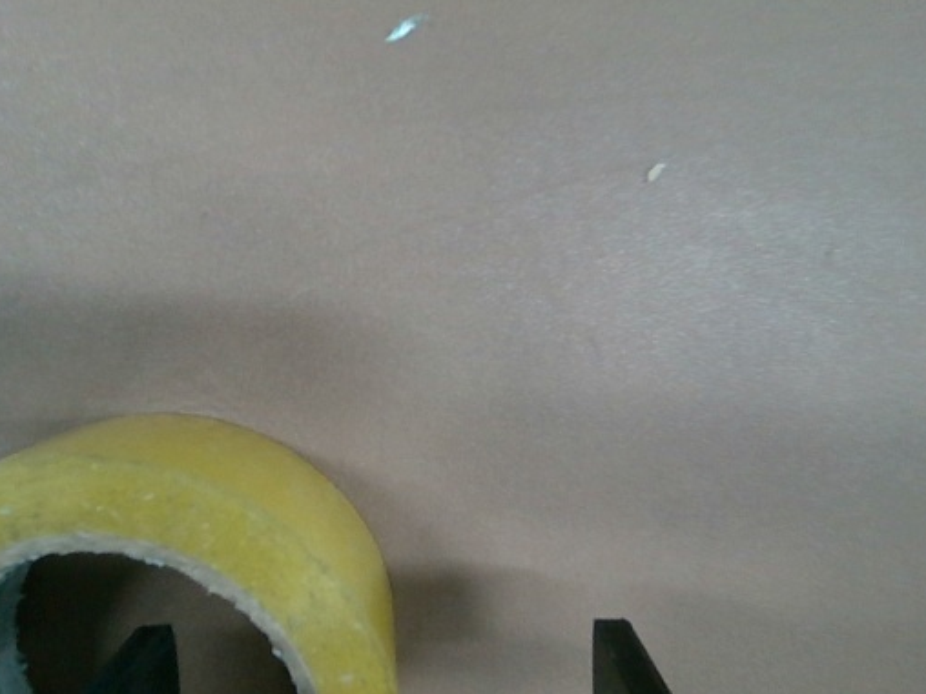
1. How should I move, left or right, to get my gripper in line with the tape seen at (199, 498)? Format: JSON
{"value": "left"}
